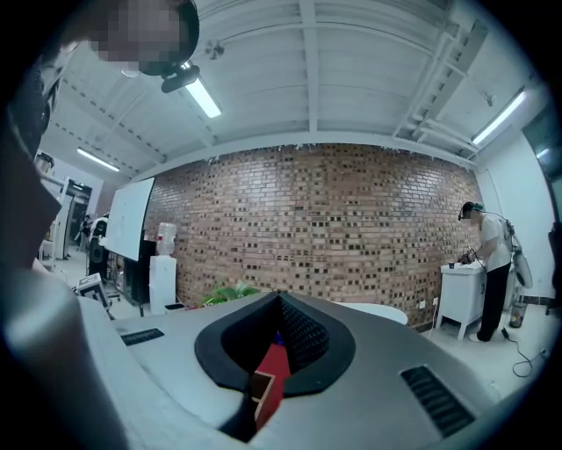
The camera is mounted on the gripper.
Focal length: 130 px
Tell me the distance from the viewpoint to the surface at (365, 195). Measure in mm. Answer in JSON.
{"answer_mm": 1503}
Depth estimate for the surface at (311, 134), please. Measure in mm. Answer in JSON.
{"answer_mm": 1851}
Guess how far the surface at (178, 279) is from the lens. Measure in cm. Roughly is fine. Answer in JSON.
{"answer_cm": 174}
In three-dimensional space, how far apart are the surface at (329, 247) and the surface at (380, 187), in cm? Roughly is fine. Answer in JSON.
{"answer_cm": 109}
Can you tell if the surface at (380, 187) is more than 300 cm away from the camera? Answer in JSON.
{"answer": false}
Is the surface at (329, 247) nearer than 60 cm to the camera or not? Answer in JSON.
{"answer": false}
